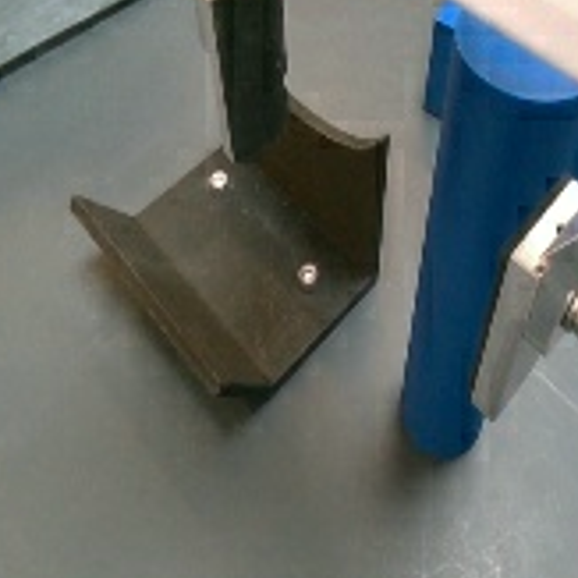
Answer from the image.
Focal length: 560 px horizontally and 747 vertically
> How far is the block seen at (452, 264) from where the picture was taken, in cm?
18.7
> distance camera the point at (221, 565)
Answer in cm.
23.4
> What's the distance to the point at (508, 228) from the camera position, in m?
0.169
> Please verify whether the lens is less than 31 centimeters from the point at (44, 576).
yes
